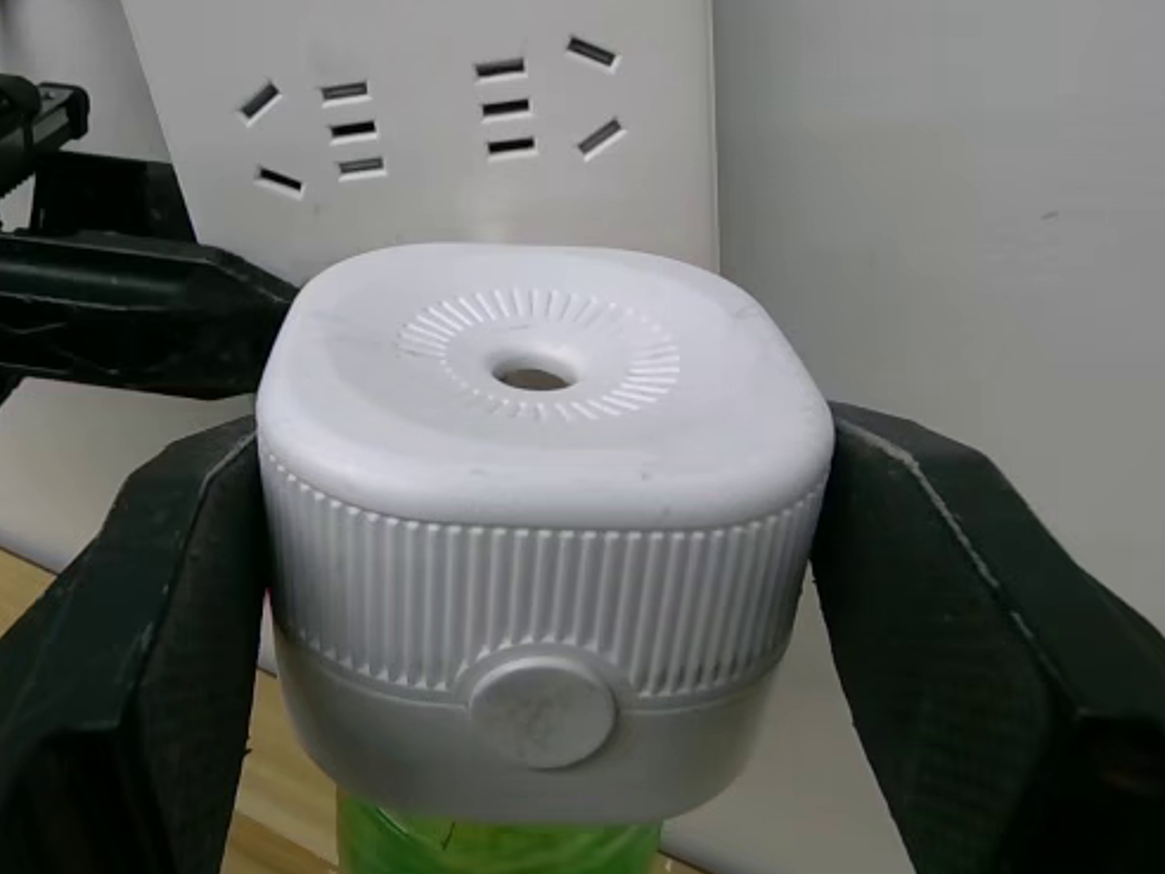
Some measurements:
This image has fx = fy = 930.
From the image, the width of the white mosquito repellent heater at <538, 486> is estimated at 5.0 cm.
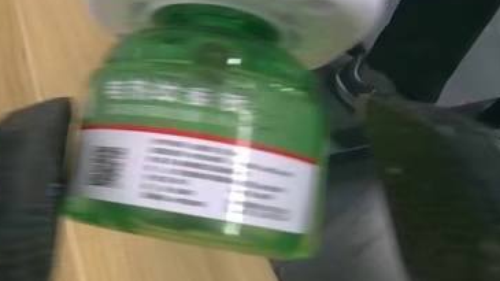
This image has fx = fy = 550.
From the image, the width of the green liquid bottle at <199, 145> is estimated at 3.7 cm.
